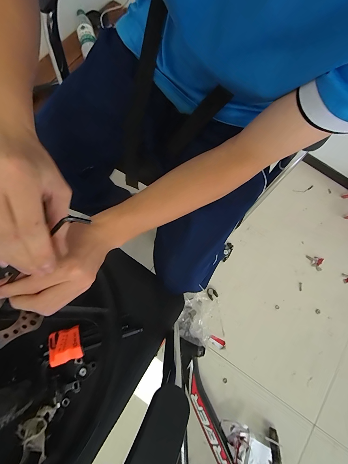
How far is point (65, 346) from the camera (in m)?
0.366
